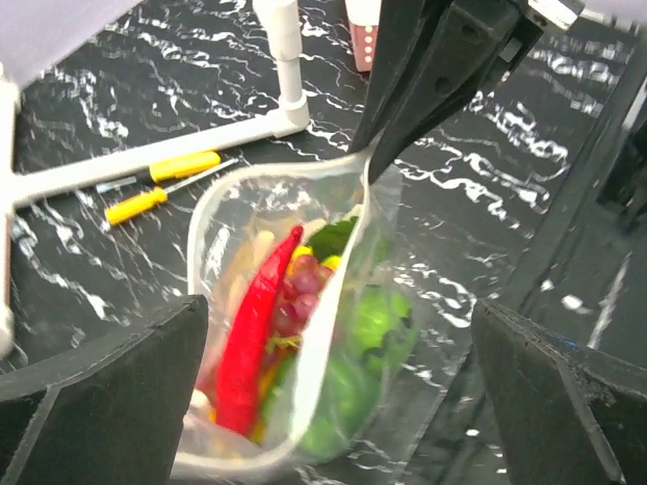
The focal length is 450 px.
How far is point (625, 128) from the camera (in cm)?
55.6
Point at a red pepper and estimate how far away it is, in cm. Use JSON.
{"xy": [237, 397], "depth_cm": 27.6}
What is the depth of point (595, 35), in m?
0.639
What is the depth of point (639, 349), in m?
0.423
